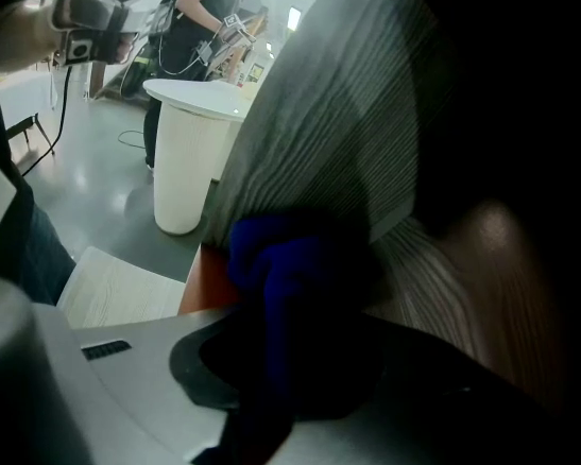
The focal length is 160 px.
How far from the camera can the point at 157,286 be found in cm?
32.1

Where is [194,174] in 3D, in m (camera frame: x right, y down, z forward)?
(-0.411, -0.247, 0.599)

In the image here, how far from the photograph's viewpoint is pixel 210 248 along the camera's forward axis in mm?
126

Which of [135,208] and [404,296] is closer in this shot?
[404,296]

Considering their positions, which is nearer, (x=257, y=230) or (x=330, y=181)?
(x=330, y=181)

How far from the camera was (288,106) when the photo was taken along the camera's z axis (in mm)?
59

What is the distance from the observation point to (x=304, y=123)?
64 mm

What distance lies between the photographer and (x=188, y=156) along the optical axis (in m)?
0.52

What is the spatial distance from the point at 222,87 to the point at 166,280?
1.04 meters

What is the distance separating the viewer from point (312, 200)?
0.10 m

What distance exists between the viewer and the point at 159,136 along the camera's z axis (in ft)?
1.47

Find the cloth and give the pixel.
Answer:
[285, 258]

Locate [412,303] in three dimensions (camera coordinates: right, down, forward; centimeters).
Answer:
(8.3, 4.9, 9.0)

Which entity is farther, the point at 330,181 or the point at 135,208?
the point at 135,208

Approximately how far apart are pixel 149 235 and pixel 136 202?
274 mm

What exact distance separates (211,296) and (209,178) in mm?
762

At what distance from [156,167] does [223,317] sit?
0.78 m

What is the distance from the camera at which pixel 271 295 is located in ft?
0.31
